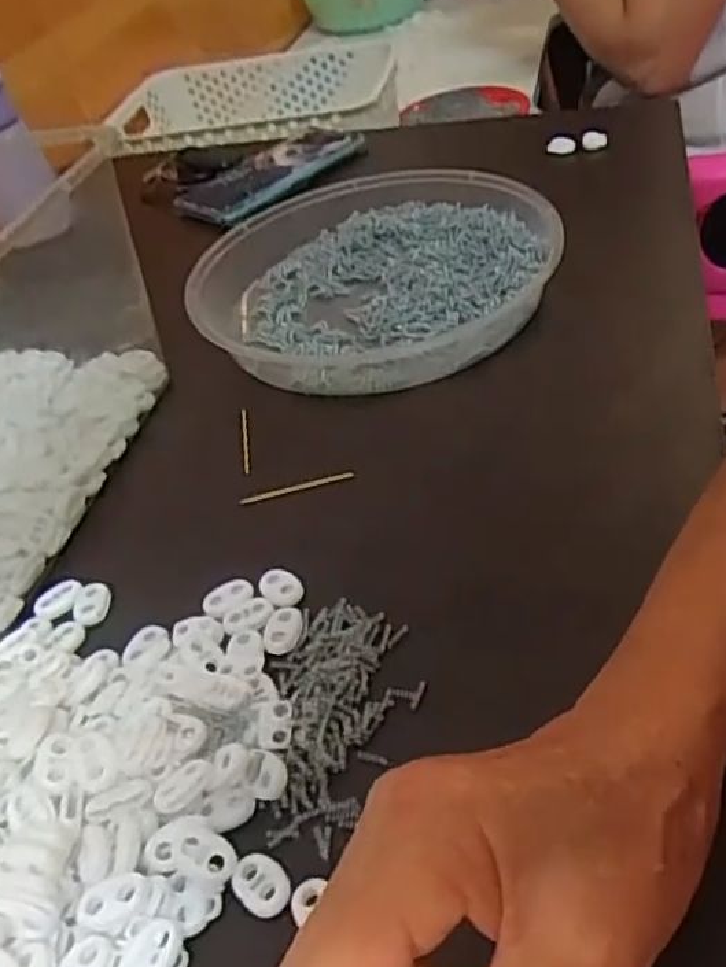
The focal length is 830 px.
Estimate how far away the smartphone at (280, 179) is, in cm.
71.9
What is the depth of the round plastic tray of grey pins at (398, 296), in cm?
54.1
